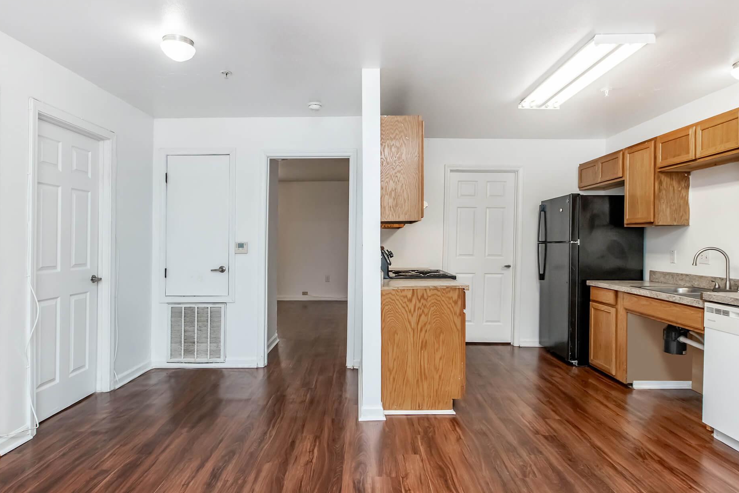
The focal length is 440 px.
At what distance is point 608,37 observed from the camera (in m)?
2.36

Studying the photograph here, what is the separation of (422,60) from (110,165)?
2528 millimetres

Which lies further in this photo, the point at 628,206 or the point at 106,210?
the point at 628,206

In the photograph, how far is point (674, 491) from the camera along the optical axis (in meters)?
2.16

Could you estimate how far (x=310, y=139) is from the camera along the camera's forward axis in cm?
415

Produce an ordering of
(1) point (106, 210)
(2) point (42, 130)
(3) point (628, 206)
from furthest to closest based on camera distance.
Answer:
(3) point (628, 206) > (1) point (106, 210) > (2) point (42, 130)

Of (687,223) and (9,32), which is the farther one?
(687,223)

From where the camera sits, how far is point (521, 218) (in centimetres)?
505

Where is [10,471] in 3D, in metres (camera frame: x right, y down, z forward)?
(-1.86, 1.16, 2.28)

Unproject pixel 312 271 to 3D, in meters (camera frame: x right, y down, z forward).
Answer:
(-1.15, 0.50, 8.91)

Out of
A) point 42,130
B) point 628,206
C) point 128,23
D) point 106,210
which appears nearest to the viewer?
point 128,23

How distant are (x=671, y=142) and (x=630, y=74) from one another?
0.90m

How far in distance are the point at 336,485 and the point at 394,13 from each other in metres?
2.38

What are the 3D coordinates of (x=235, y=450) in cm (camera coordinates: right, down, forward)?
(-77, 117, 255)

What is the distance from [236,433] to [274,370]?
1.38 metres

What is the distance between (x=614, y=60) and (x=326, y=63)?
176cm

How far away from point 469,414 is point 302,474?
4.34ft

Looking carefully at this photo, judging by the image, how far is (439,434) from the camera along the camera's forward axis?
2770 millimetres

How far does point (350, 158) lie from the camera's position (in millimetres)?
4181

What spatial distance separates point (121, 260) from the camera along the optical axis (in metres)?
3.64

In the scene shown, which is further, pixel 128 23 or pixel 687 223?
pixel 687 223

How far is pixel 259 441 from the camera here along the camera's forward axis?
105 inches

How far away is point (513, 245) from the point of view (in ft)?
16.7
